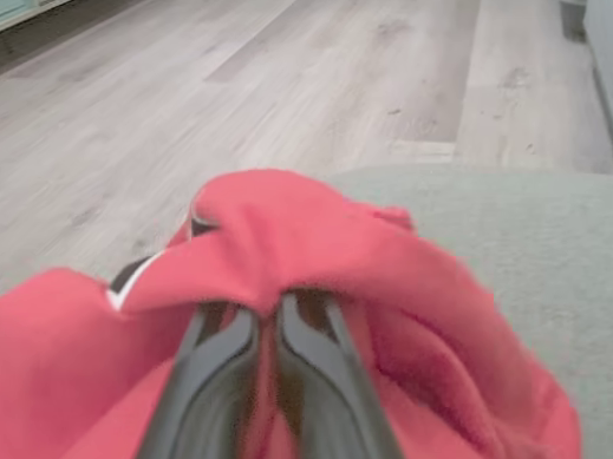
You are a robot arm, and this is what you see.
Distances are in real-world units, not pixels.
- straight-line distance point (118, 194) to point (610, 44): 99.5 cm
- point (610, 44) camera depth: 110.1 cm
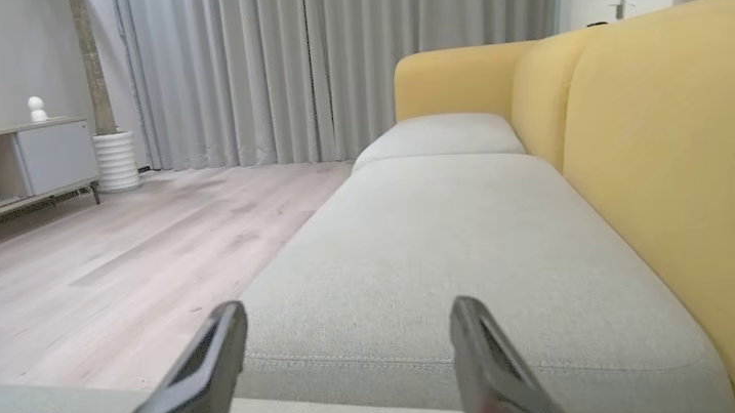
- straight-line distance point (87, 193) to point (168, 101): 99.9 cm
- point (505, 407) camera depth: 8.1 cm
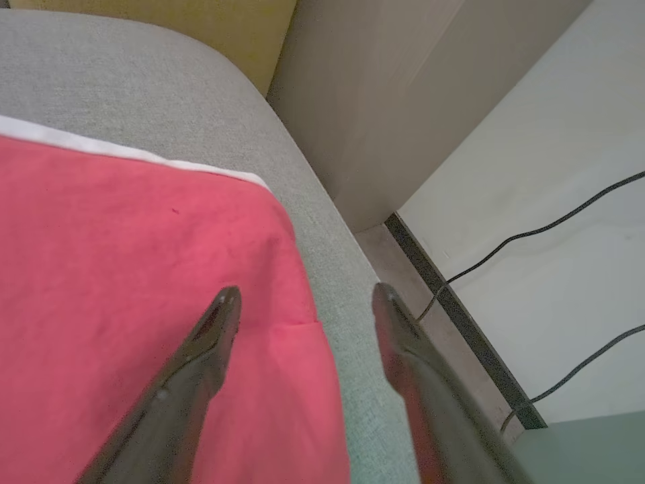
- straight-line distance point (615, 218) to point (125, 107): 63.8 cm
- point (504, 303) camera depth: 65.6 cm
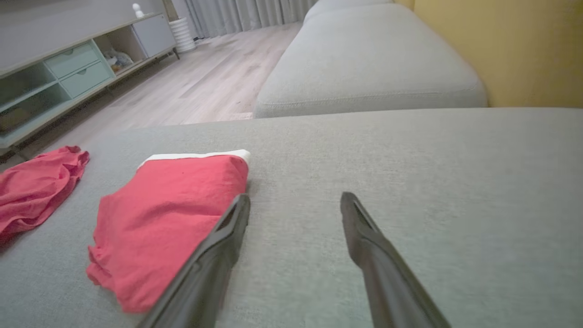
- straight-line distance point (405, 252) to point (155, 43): 305.1 cm
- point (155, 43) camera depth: 232.8 cm
